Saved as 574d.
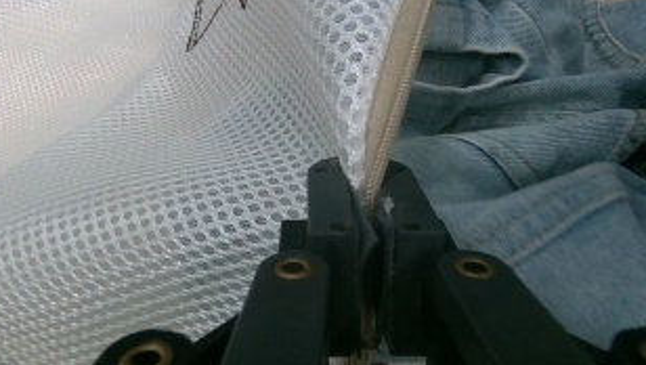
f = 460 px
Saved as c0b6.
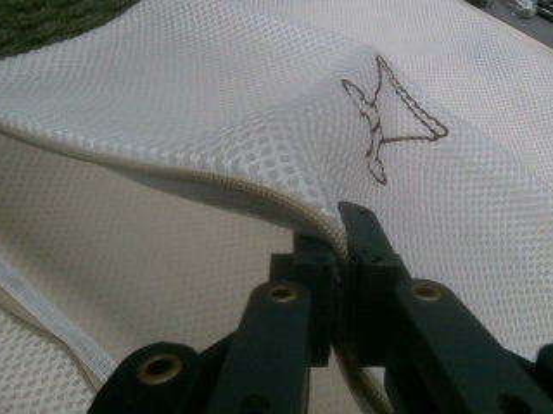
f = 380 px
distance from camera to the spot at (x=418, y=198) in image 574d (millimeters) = 88
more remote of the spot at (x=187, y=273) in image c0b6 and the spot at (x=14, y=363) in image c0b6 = spot at (x=187, y=273) in image c0b6
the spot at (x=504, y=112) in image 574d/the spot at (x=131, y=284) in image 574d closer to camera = spot at (x=131, y=284) in image 574d
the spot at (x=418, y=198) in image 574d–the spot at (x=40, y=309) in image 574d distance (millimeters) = 100
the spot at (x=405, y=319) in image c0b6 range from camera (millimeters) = 65
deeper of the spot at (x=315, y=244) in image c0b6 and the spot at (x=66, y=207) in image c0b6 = spot at (x=66, y=207) in image c0b6
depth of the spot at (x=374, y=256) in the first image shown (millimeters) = 85
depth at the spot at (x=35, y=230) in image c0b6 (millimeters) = 177
